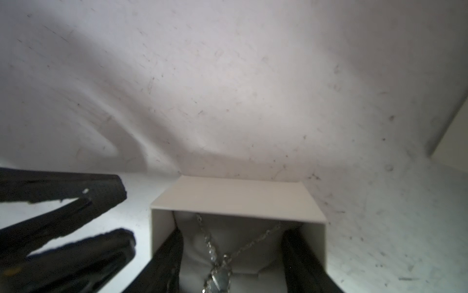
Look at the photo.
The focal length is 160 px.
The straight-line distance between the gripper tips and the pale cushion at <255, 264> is 0.7 inches.
